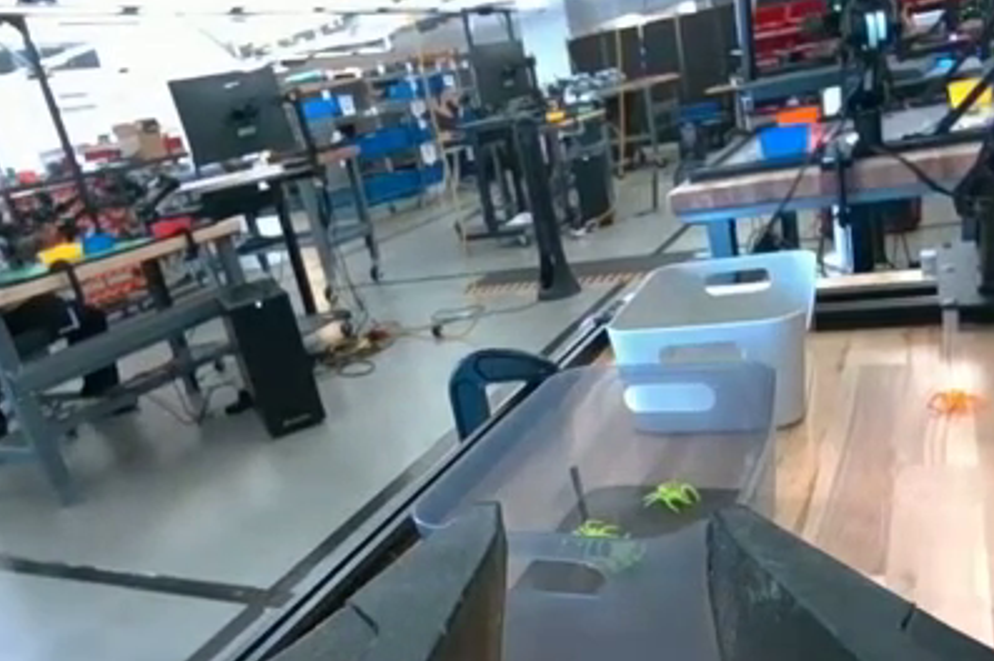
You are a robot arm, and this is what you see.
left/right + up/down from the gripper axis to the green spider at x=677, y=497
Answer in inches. Right by 2.7 in and down by 6.4 in.
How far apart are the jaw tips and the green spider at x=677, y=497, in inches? 15.2 in.
